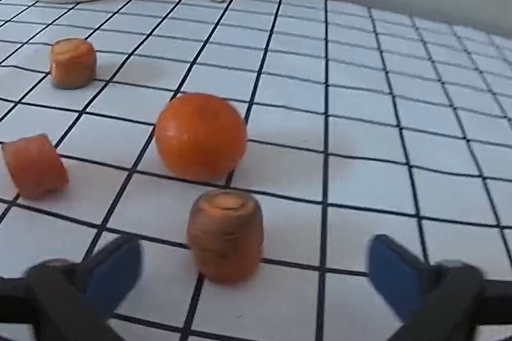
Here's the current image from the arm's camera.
Would the robot find the orange fruit at x=199, y=132 narrow enough for its fingers, which open to 2 centimetres? (yes/no)
no
Moving the orange fruit at x=199, y=132 horizontally to reach the black grid at x=507, y=156: right or left?
right
